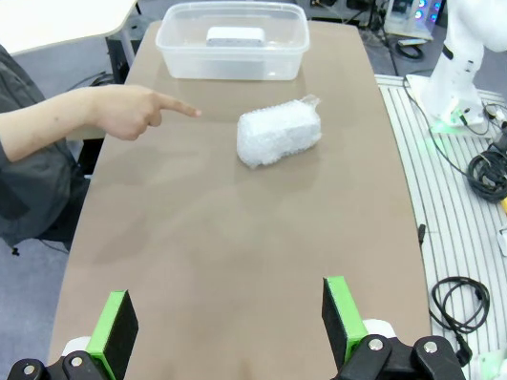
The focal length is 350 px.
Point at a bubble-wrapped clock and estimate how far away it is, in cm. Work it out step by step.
Location: (278, 133)
Edge pixels: (236, 144), (320, 121)
Span in the image = sqrt((320 - 236)**2 + (144 - 121)**2) = 87 px
True span ~ 15.4 cm
Depth = focal length * true span / span in the image = 350 * 15.4 / 87 = 62.0 cm
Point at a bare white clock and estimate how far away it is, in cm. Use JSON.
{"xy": [235, 36], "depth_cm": 72.8}
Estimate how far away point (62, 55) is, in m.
2.432
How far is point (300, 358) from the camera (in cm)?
45.1
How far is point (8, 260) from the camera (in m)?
1.504
